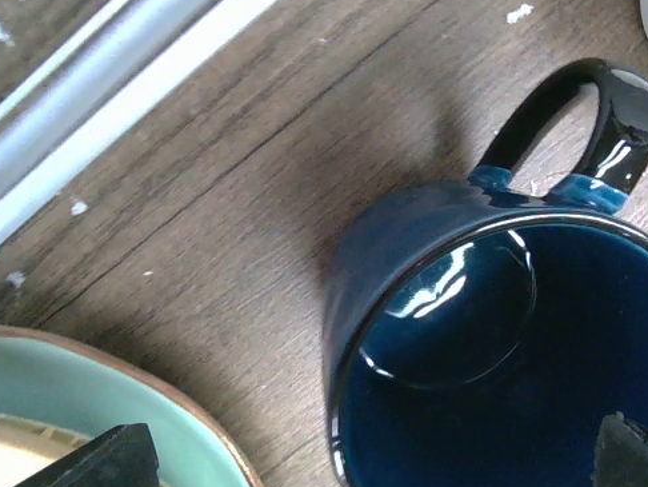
Q: Which direction should the gripper move sideways to line up with the dark blue mug?
A: right
Q: Toward which side of the frame must the dish seen at (39, 376) be moved to get to the dark blue mug? Say left or right.
A: right
